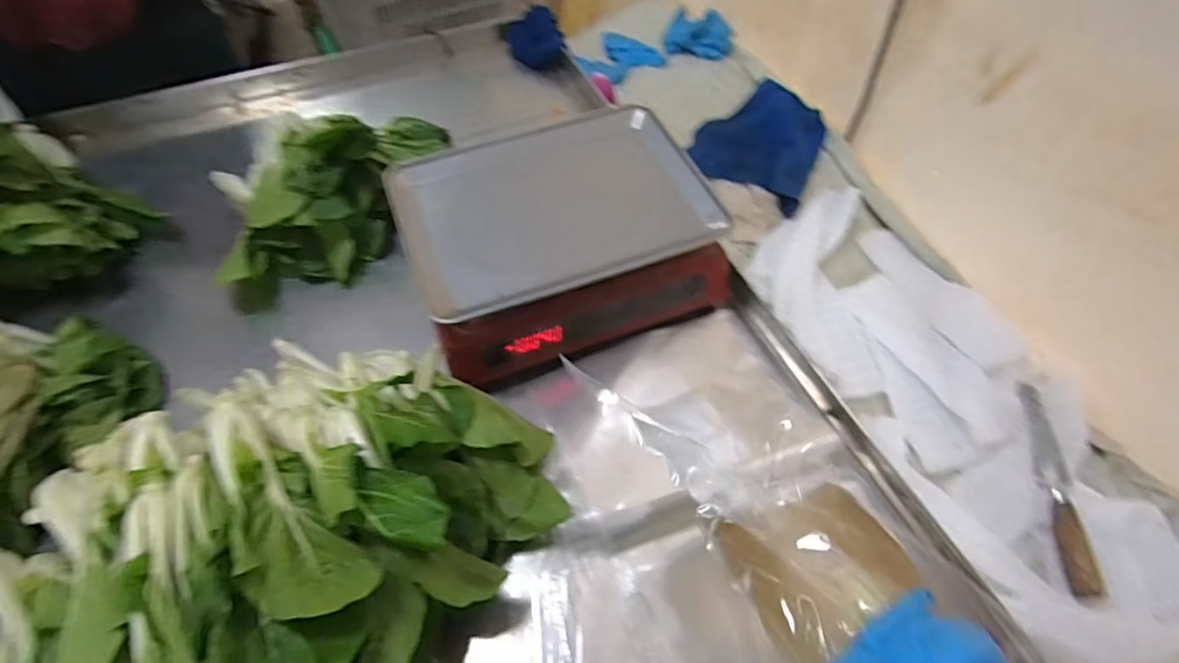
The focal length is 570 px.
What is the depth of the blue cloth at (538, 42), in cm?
101.8
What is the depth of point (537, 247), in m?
0.607
